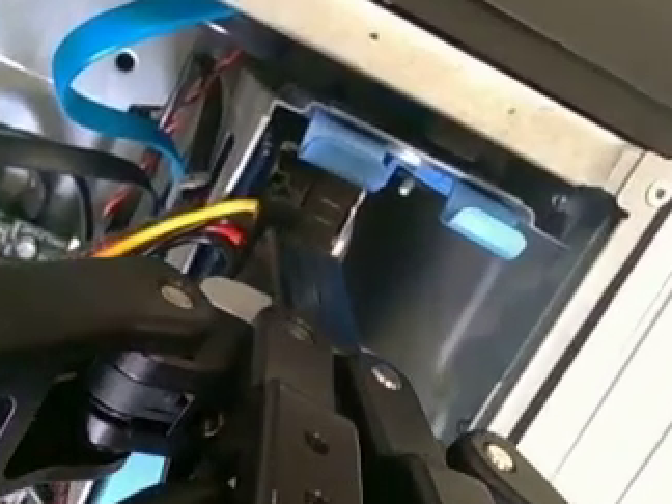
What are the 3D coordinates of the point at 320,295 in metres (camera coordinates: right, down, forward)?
(-0.003, 0.008, 0.143)

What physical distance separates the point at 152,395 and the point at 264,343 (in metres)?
0.018

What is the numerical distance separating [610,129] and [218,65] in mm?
100

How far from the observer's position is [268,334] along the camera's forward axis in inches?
4.73

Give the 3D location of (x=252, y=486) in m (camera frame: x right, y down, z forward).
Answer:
(-0.009, 0.024, 0.082)

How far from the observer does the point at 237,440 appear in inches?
3.78

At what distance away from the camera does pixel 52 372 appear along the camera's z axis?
0.307 feet

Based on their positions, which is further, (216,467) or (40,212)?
(40,212)

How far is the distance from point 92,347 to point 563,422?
32.4 cm

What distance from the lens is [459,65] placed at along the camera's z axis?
0.469 ft

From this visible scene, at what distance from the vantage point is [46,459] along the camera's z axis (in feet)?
0.348

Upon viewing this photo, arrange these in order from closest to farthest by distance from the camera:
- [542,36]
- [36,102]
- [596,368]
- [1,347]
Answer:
1. [1,347]
2. [542,36]
3. [36,102]
4. [596,368]

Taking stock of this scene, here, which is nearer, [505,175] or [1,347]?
[1,347]

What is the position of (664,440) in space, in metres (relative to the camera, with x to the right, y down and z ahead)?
(0.156, 0.091, 0.400)

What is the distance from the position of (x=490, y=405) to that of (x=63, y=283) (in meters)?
0.106

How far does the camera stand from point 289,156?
162mm

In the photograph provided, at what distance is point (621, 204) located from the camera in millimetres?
158

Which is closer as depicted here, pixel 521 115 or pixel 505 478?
pixel 505 478

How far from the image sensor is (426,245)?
0.789 ft

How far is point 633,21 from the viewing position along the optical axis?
0.146 meters

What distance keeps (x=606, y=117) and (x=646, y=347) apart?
257 millimetres

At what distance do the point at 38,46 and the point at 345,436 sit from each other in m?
0.140

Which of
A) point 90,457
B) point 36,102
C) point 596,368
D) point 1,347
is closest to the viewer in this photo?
point 1,347
